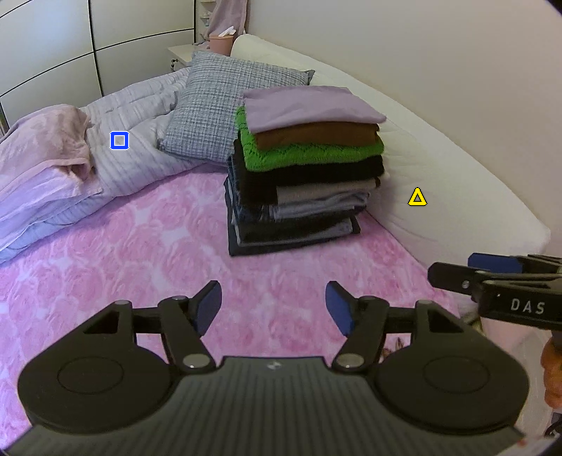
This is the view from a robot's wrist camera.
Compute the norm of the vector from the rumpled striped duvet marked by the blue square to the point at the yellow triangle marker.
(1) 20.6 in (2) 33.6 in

(2) 33.6 in

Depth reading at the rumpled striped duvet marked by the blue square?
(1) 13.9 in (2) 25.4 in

(2) 25.4 in

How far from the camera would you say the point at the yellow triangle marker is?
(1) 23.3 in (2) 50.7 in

(1) 23.3 in

